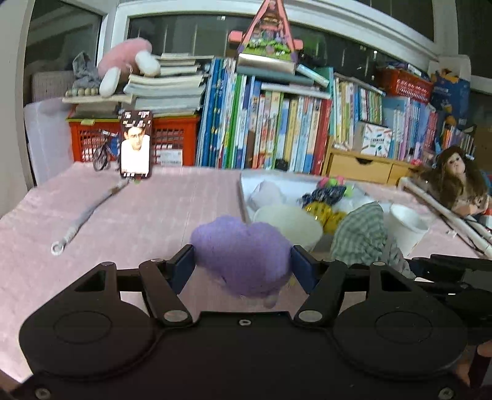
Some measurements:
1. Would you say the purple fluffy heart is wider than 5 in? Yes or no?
No
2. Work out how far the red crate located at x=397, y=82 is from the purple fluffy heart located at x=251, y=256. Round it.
My estimate is 32 in.
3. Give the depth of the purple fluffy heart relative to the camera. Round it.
Its depth is about 5 in.
